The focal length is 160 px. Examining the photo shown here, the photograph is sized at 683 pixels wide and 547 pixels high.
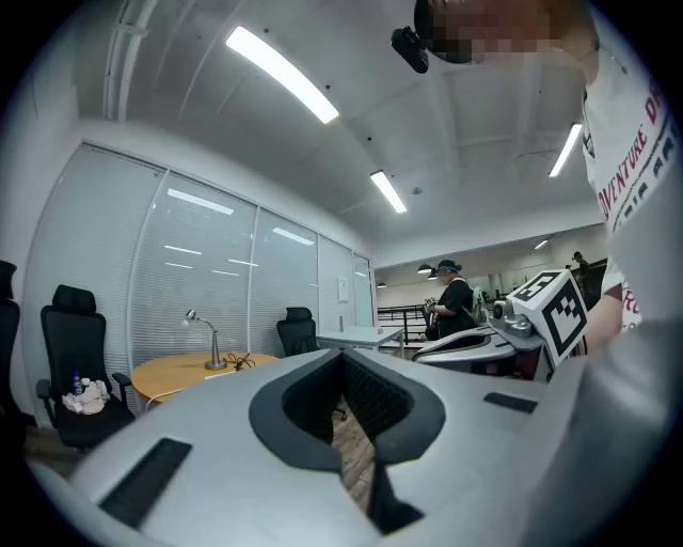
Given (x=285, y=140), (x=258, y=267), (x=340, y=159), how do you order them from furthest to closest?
(x=340, y=159)
(x=285, y=140)
(x=258, y=267)

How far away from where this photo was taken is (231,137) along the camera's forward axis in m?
1.501

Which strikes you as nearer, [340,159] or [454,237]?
[340,159]

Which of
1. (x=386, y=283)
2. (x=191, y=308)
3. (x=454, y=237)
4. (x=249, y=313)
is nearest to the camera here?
(x=191, y=308)

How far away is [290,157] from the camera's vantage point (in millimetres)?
2225

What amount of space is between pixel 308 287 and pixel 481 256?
17.627 ft

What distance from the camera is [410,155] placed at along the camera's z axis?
225.8 cm

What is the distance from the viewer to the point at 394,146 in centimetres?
213.8

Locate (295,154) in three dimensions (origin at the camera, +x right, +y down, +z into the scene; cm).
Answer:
(-71.7, -185.8, 217.8)

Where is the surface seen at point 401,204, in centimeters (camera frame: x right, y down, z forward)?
(107.5, -117.5, 260.8)

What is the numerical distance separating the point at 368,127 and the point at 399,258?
279.2 centimetres

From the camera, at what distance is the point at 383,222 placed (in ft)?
13.094

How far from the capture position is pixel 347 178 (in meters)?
2.742

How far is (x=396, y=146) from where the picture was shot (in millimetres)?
2132

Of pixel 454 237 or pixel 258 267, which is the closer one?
pixel 258 267

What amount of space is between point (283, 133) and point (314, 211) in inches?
51.91

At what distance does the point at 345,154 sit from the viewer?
2.254 metres

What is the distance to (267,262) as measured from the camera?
178.4cm

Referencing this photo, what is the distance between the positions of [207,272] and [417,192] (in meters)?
2.909

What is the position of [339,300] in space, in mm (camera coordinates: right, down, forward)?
(-9, 510, 2776)

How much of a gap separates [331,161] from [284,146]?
0.788m

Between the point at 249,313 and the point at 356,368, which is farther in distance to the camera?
the point at 249,313

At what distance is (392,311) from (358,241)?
2283mm
